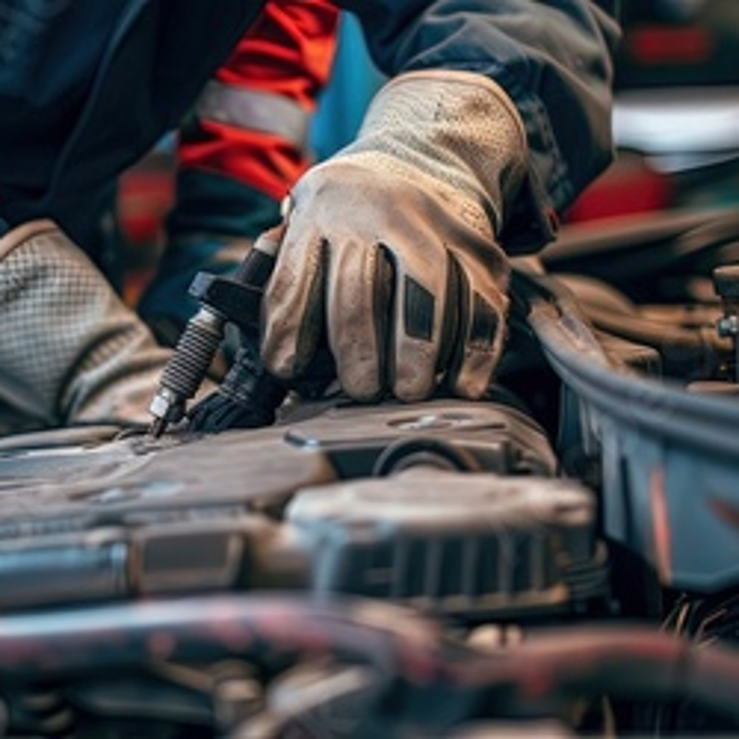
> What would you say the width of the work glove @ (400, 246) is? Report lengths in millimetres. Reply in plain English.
To fit around the work glove @ (400, 246), the fingers should spread 131 mm.
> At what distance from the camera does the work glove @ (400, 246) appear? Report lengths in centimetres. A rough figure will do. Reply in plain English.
The depth of the work glove @ (400, 246) is 144 cm.
